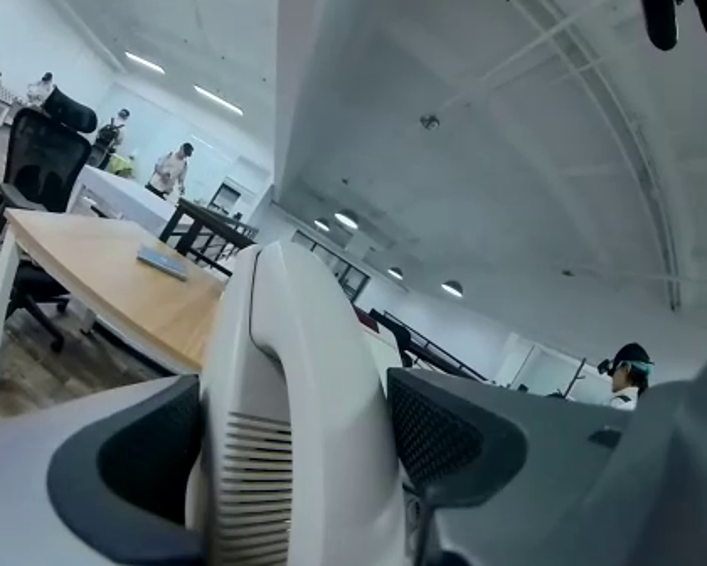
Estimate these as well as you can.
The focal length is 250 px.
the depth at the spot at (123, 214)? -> I'd say 143.8 cm.
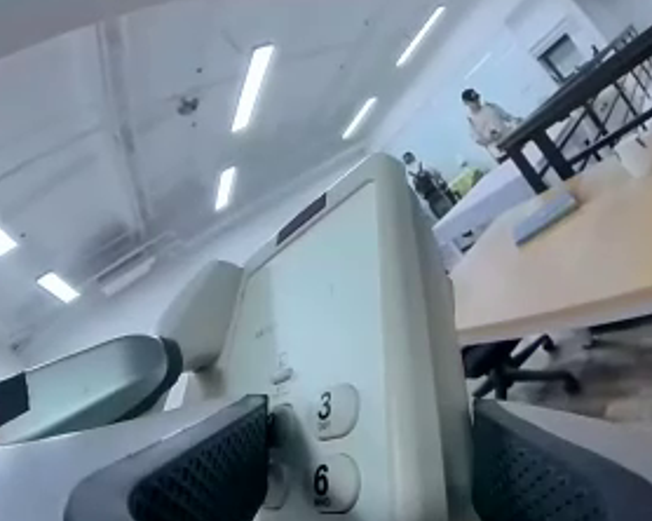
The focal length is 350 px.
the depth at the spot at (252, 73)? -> I'd say 302.2 cm.
